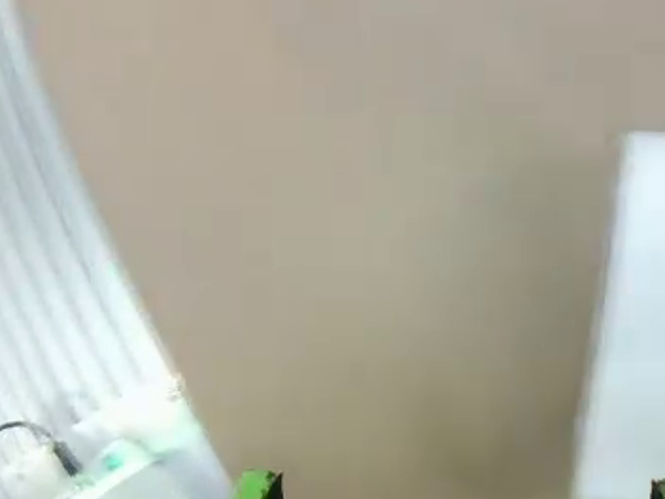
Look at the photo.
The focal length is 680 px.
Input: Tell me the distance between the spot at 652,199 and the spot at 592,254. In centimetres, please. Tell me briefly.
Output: The distance of the spot at 652,199 from the spot at 592,254 is about 7.1cm.
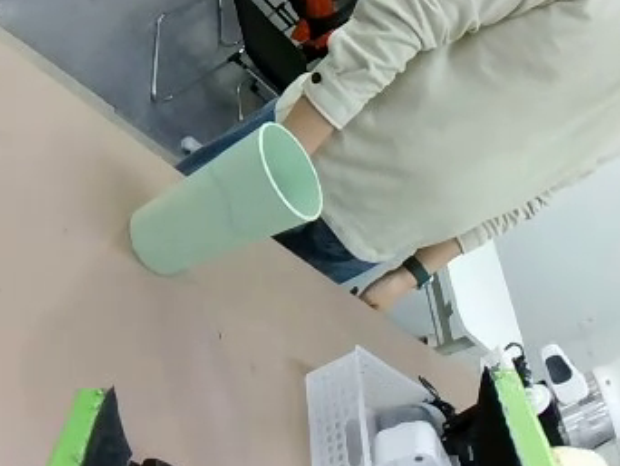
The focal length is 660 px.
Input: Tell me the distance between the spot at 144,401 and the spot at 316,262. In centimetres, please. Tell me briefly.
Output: The distance of the spot at 144,401 from the spot at 316,262 is about 57.4cm.
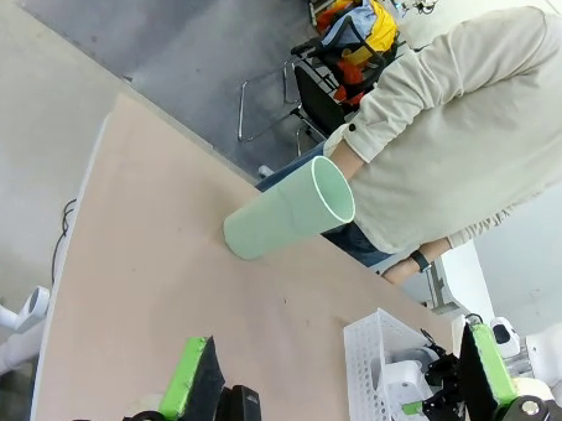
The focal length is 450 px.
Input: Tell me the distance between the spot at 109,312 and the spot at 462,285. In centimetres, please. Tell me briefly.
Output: The distance of the spot at 109,312 from the spot at 462,285 is about 136.4cm.
